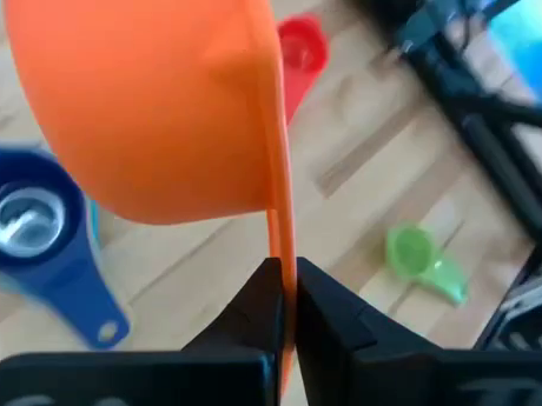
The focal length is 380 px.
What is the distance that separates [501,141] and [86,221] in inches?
18.97

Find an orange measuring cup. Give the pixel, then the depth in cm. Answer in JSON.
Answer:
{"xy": [140, 99], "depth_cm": 8.2}

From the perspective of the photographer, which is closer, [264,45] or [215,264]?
[264,45]

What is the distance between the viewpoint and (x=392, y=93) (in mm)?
453

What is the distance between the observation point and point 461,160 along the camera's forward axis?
480 millimetres

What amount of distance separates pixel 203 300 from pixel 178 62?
0.257 metres

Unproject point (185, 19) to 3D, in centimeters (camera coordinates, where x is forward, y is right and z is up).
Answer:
(7.7, -1.7, 3.7)

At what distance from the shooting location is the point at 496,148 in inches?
19.08

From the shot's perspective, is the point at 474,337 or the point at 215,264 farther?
the point at 474,337

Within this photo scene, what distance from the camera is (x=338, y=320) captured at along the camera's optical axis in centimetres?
6.9

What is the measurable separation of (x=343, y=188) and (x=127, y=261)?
21.9 centimetres

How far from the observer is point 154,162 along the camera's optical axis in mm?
89

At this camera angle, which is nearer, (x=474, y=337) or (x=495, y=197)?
(x=474, y=337)

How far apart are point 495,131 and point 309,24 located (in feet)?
0.920

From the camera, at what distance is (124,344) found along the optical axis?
10.70 inches

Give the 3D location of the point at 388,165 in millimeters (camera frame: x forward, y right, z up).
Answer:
(426, 127, 41)

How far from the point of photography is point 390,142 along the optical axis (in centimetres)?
43.5

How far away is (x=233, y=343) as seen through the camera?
0.060 m
